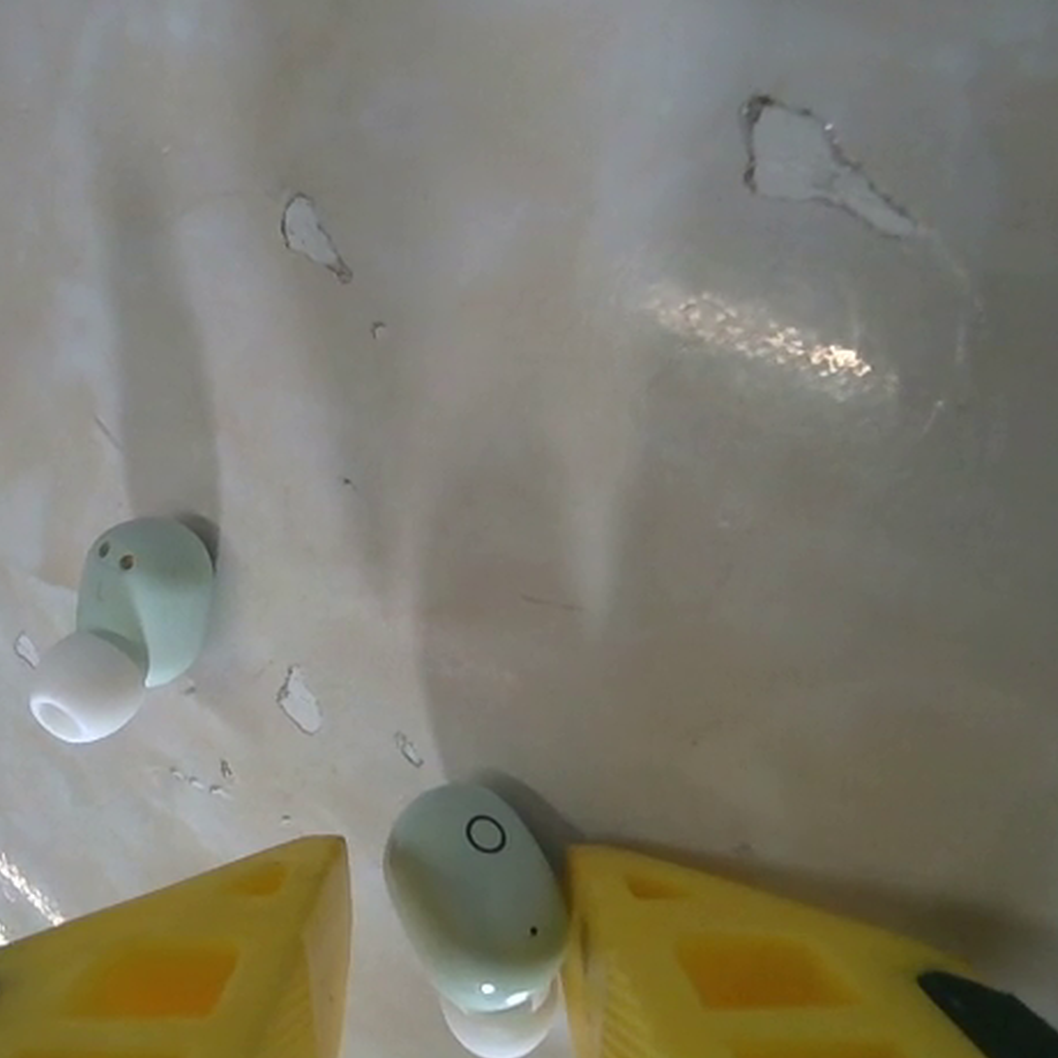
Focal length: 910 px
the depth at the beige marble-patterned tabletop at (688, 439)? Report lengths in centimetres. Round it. The camera sees the beige marble-patterned tabletop at (688, 439) at a depth of 8 centimetres.
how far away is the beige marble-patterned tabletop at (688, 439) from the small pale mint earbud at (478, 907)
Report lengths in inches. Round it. distance from the small pale mint earbud at (478, 907) to the beige marble-patterned tabletop at (688, 439) is roughly 2 inches
